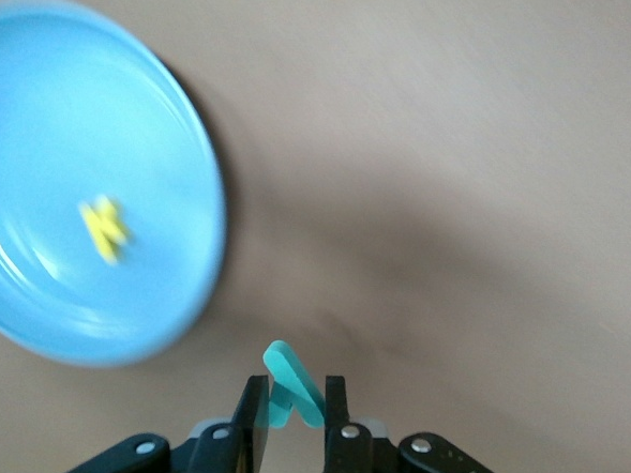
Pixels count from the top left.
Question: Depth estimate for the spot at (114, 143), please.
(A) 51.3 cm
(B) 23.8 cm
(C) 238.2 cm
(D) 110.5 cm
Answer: B

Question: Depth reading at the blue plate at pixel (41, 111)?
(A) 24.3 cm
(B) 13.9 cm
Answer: A

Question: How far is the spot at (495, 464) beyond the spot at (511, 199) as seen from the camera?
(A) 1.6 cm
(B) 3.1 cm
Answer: B

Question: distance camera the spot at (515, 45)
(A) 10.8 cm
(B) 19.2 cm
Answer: B

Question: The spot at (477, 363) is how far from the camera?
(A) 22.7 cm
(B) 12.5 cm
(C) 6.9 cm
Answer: A

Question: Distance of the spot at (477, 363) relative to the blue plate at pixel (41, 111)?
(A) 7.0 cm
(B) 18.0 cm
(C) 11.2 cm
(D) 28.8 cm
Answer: D

